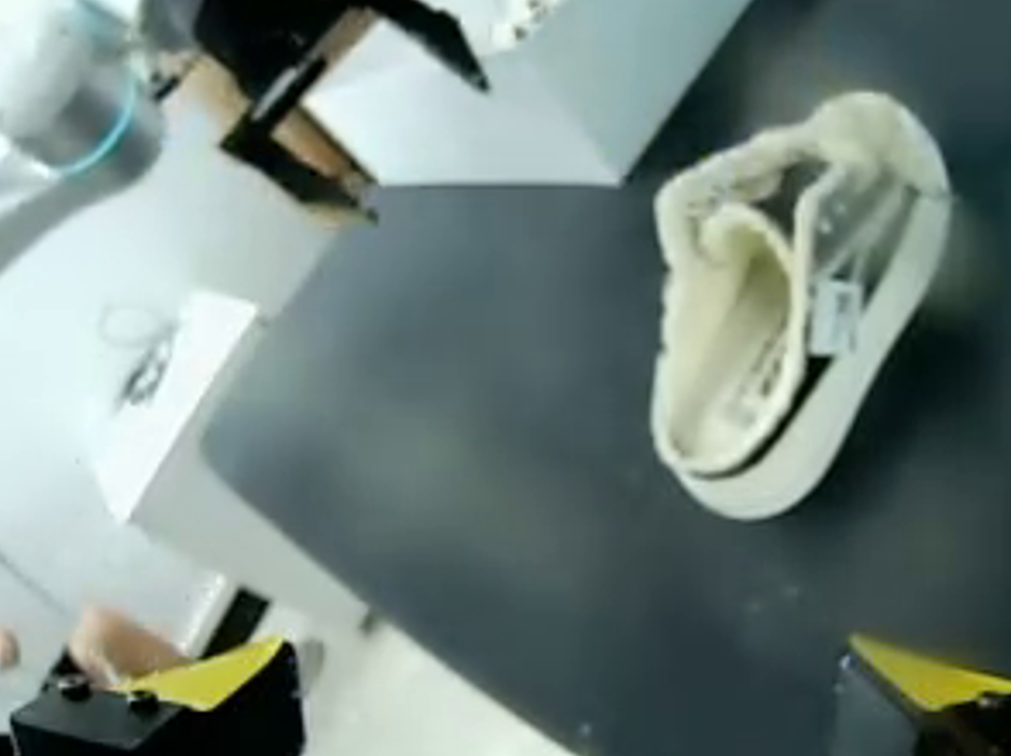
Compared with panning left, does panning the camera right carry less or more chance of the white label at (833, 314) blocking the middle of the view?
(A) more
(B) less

(A) more

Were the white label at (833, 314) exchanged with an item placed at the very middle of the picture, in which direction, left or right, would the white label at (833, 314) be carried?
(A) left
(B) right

(A) left

